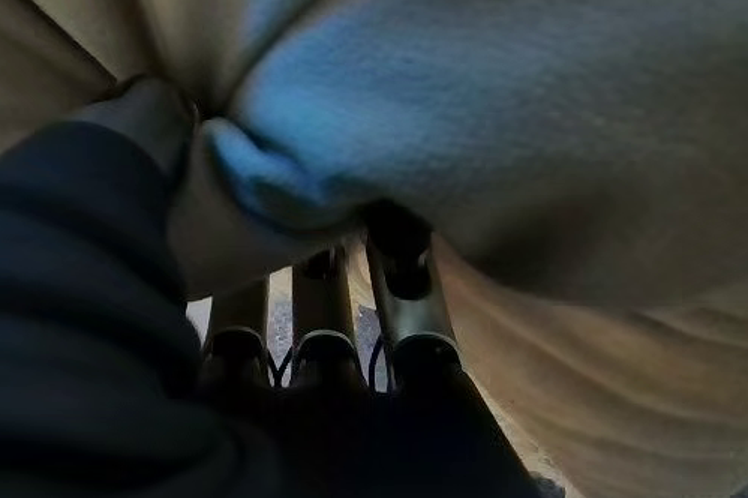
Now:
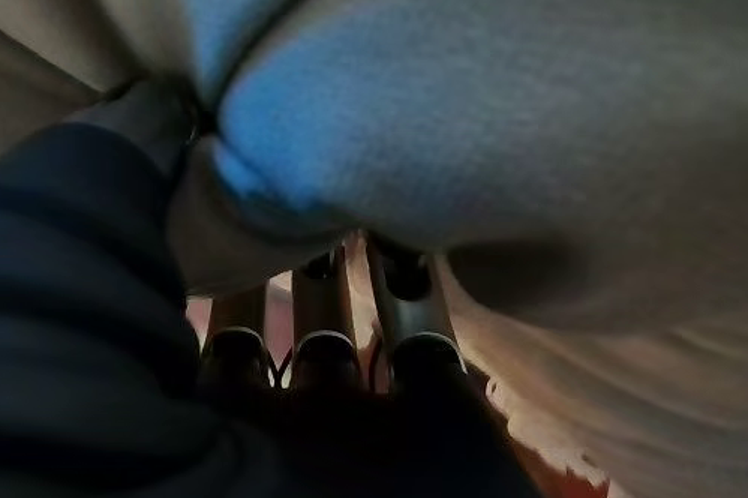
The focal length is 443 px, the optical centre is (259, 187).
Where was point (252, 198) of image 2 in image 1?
moved
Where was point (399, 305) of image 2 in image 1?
on the gripper
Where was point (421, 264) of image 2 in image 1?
on the gripper
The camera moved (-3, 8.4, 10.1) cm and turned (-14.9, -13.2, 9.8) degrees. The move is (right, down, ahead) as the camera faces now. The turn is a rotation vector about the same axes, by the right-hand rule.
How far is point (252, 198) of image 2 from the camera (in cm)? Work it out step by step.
In image 1: it moved, so can't triangulate
Estimated depth ≈ 8.4 cm
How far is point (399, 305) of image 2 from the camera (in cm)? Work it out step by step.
In image 1: it moves with the camera, so can't triangulate
Estimated depth ≈ 9.7 cm
